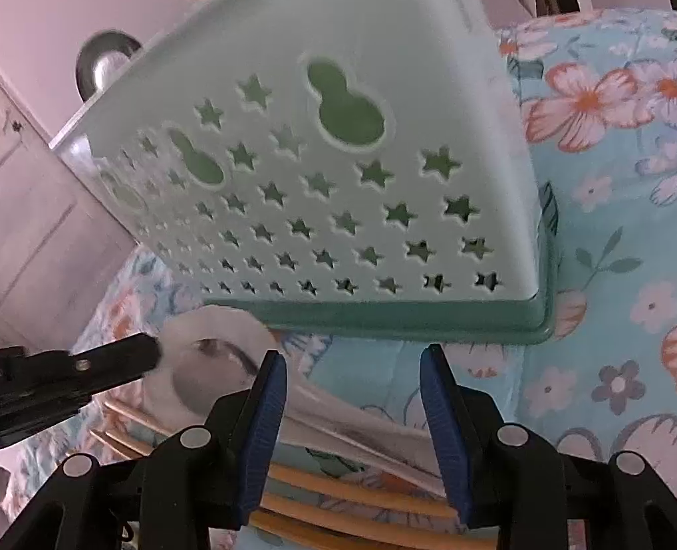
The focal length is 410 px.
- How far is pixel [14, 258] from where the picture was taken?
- 135.4cm
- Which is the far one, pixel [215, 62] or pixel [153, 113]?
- pixel [153, 113]
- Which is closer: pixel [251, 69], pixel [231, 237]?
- pixel [251, 69]
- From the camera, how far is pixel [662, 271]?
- 11.5cm
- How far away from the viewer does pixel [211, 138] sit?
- 11.5cm
